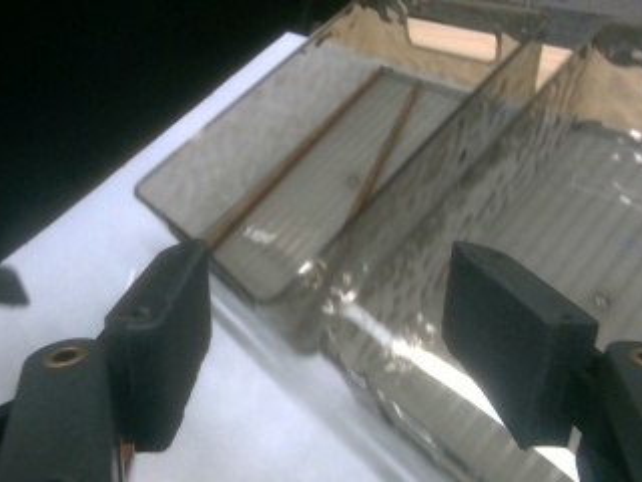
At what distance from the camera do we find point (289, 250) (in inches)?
12.84

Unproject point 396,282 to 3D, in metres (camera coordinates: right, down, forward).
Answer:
(0.039, 0.021, 0.231)

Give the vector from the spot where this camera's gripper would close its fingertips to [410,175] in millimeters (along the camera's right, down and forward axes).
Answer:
(50, -43, 138)

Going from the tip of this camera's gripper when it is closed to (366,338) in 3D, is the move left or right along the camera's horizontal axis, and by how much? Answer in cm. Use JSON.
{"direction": "right", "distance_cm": 2.3}

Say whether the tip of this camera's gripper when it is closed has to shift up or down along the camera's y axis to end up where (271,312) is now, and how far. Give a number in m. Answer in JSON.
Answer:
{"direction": "down", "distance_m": 0.030}

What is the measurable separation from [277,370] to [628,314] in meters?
0.198

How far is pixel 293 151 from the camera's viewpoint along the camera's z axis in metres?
0.387

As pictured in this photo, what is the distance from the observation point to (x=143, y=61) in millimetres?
985

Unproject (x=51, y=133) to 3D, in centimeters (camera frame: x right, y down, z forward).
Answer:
(-56.4, -22.5, 86.8)

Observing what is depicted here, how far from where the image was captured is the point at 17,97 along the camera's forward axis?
0.793 m

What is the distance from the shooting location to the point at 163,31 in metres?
1.003

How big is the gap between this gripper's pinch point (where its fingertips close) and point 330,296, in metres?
0.138

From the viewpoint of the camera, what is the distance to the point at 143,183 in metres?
0.297

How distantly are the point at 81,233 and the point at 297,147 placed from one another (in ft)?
0.728

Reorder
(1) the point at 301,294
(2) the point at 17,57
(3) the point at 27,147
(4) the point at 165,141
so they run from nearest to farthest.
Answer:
(1) the point at 301,294
(4) the point at 165,141
(2) the point at 17,57
(3) the point at 27,147

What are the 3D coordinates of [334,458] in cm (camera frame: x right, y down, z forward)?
(0.7, 11.8, 23.7)

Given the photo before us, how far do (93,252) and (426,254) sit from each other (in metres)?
0.297

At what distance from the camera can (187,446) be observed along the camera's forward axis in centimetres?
26.0

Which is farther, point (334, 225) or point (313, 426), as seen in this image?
point (334, 225)

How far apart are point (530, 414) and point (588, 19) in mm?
301

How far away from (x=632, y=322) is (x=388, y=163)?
0.615 feet

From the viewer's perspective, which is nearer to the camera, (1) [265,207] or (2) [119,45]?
(1) [265,207]

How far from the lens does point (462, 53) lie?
35.7 cm

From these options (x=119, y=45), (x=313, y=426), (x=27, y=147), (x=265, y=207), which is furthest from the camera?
(x=119, y=45)

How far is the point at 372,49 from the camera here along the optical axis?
408 mm

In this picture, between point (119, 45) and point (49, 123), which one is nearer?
point (49, 123)

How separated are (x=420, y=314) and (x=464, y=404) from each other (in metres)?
0.057
